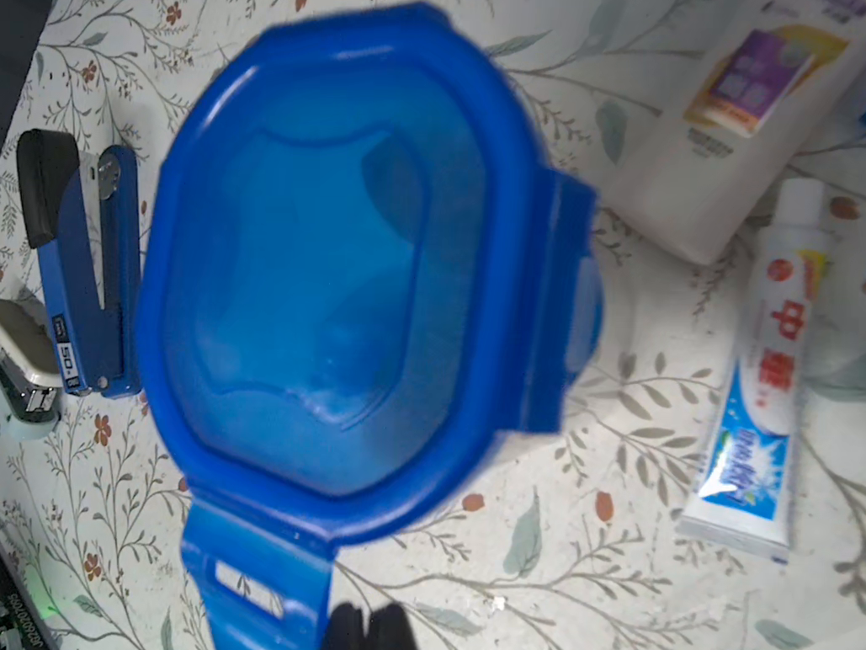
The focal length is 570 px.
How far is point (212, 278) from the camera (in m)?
0.102
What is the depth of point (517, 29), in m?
0.238
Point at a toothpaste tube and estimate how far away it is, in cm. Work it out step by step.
Position in the image: (740, 508)
Endpoints: (731, 546), (820, 227)
Apparent size = √((820 - 731)² + (546 - 227)²) = 331 px
Physical size ≈ 9.3 cm
Depth = focal length × physical size / apparent size = 570 × 9.3 / 331 = 16.0 cm
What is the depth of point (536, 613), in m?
0.210
